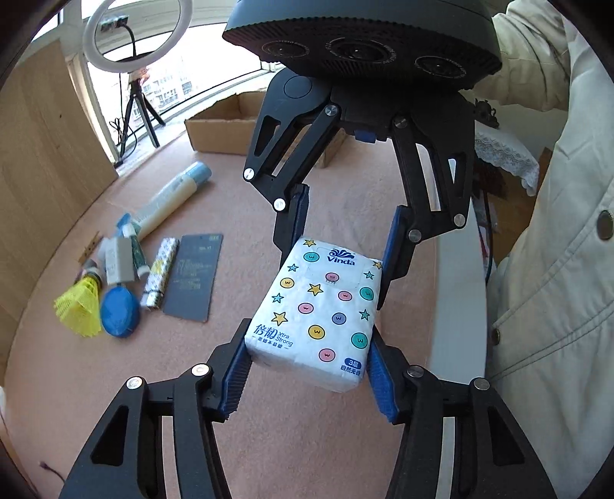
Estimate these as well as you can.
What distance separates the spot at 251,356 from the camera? 10 cm.
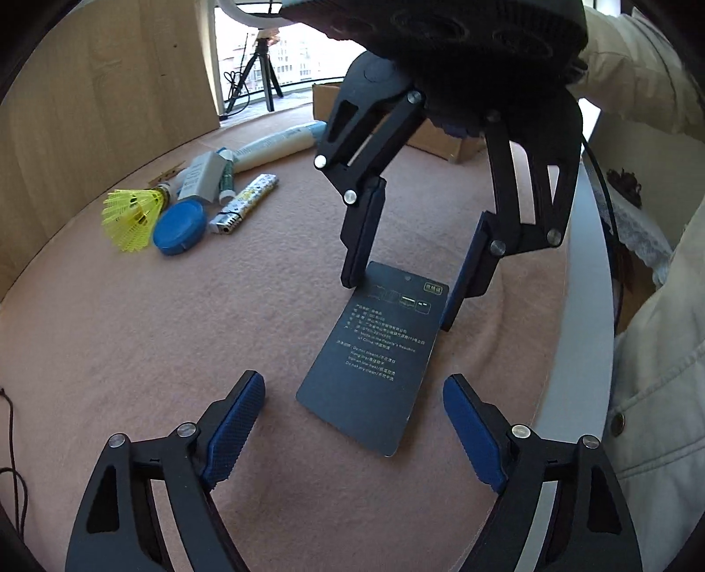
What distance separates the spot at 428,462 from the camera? 10 cm.
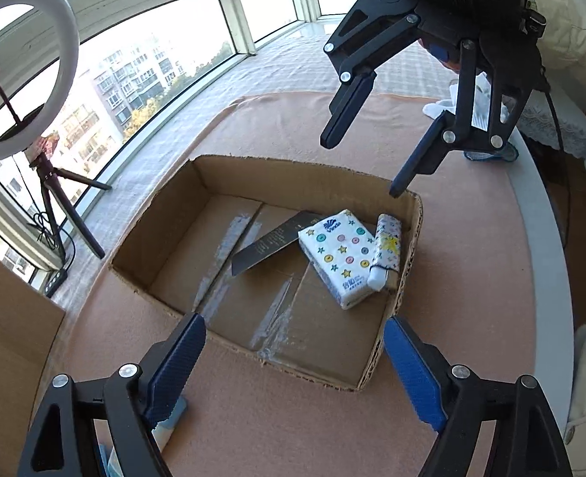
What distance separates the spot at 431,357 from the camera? 7 cm.
